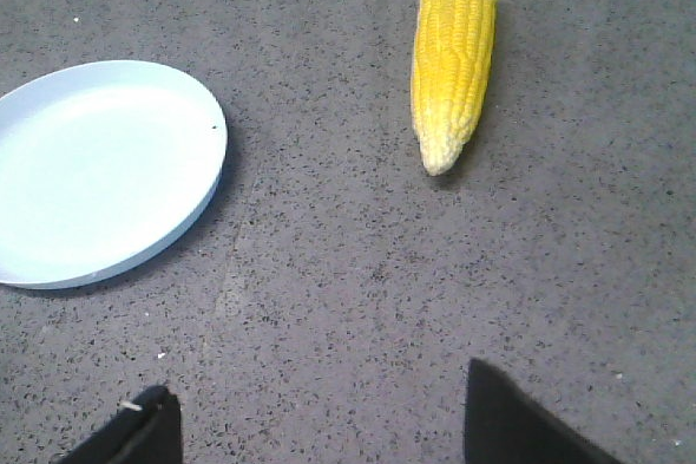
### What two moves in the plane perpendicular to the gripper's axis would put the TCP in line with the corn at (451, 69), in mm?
Right: 75mm / up: 58mm.

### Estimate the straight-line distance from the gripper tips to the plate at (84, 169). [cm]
Approximately 31.7cm.

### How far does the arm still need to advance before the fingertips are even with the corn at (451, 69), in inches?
Approximately 10.4in.

